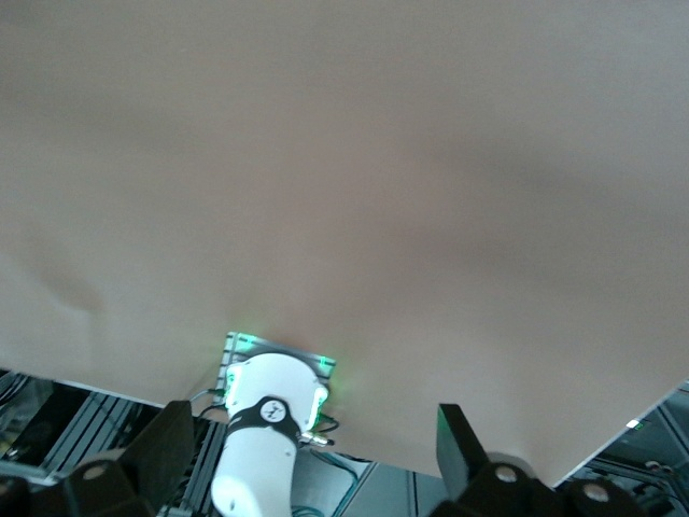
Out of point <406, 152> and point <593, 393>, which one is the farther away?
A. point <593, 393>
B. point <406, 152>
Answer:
A
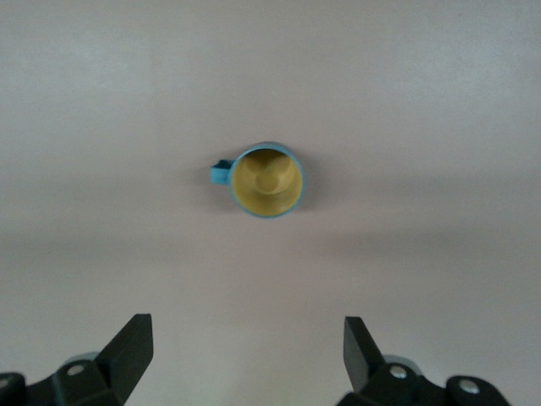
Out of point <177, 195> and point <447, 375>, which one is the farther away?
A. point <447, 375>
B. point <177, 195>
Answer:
A
